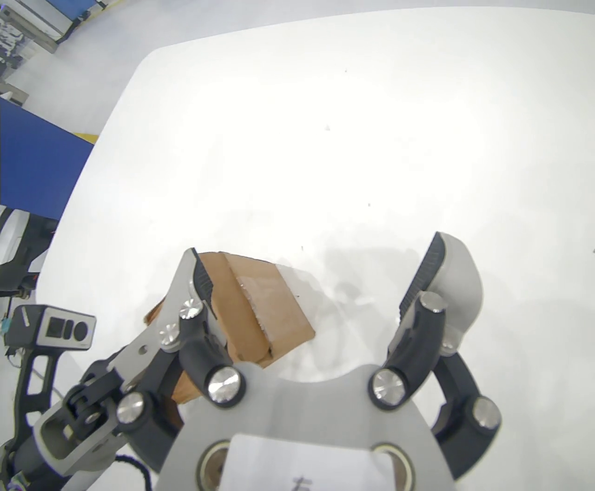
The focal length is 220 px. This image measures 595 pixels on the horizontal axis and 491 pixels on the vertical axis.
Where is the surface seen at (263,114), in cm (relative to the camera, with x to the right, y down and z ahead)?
(-5.4, -15.9, 29.1)

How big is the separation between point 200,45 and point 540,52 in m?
0.497

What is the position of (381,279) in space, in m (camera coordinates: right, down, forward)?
(0.067, 0.038, 0.194)

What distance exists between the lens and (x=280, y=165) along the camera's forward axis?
0.855ft

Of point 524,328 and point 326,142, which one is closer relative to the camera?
point 524,328

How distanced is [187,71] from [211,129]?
6.83 inches

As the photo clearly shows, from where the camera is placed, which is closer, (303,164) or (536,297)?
(536,297)

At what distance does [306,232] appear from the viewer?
22.9cm

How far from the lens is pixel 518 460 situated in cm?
13.3

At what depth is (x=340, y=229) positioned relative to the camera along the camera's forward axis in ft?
0.712

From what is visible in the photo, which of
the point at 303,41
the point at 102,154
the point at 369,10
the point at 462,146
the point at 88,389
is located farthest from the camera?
the point at 369,10

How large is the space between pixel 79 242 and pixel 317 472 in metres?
0.529

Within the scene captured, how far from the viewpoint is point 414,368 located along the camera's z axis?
6.4 centimetres

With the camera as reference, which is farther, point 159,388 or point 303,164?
point 303,164

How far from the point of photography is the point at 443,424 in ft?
0.225

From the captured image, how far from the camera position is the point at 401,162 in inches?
8.39

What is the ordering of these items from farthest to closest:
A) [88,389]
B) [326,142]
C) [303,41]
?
[303,41], [326,142], [88,389]

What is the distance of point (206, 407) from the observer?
53 millimetres

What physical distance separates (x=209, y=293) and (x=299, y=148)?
20.4cm

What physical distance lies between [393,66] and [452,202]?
169 millimetres

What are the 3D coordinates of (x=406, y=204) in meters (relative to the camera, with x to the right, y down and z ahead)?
(0.092, -0.028, 0.202)

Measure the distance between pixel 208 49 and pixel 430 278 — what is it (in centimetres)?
50.4

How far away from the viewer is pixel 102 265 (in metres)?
0.333
